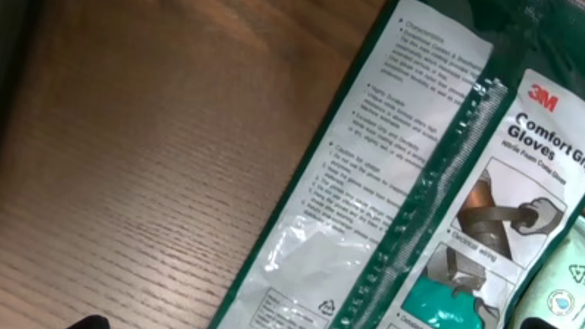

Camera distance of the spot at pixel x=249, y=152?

~9.5 inches.

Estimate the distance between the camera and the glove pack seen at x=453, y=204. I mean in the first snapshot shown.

~8.9 inches.

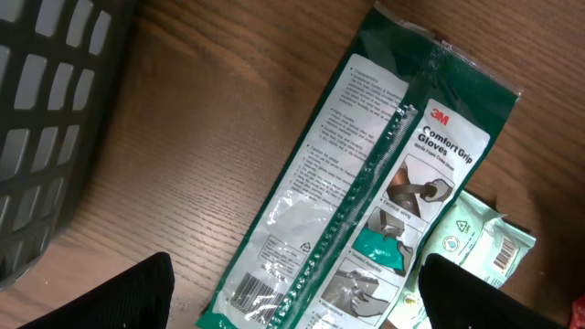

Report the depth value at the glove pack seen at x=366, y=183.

~9.1 inches.

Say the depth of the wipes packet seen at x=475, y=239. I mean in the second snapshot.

~9.2 inches.

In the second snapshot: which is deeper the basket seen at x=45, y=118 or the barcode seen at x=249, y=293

The barcode.

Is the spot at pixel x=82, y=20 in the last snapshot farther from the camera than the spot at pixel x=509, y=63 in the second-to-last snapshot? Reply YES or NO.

NO.

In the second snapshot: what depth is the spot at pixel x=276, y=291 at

~9.4 inches.

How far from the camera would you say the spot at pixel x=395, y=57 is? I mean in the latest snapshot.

~9.0 inches.

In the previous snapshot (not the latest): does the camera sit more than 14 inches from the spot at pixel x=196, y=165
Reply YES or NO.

NO.

